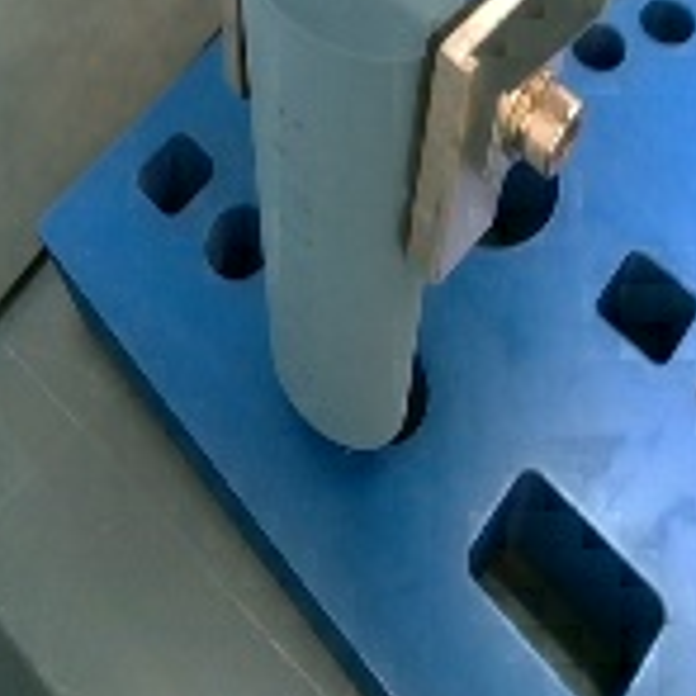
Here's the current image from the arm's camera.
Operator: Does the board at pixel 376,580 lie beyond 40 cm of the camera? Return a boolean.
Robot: False
